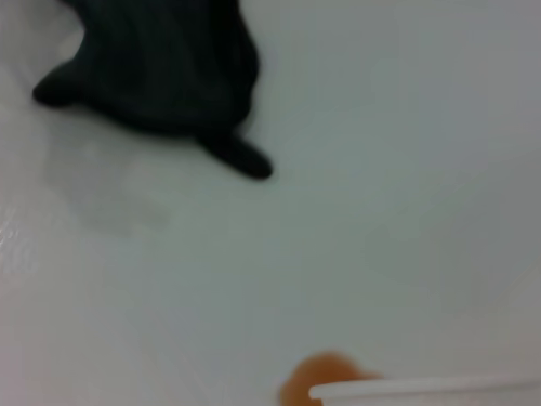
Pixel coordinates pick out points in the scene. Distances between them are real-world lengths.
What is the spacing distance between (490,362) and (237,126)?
0.492ft

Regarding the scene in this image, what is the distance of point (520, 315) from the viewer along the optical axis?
0.863 ft

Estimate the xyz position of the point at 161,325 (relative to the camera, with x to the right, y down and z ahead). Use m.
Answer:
(-0.044, 0.050, 0.267)

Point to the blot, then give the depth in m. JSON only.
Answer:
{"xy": [307, 405], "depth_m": 0.250}

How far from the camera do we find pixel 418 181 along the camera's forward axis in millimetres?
294

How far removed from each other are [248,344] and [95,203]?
0.096 meters

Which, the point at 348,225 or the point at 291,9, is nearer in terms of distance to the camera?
the point at 348,225

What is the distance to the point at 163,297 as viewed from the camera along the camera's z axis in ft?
0.896

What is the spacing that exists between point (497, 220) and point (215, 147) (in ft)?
0.424

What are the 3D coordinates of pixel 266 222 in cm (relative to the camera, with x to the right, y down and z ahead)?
(-0.2, 0.9, 28.8)

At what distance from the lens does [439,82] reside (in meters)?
0.319

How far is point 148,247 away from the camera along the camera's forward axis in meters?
0.285

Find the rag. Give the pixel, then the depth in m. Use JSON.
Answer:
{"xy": [156, 49], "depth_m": 0.306}

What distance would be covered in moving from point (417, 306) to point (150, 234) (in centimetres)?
11.8

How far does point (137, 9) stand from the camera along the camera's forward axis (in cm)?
31.1

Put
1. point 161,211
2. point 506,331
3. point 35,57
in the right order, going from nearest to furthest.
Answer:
point 506,331
point 161,211
point 35,57

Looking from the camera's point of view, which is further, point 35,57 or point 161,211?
point 35,57

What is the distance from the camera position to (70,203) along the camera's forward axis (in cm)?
29.7

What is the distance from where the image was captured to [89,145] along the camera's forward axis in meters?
0.311
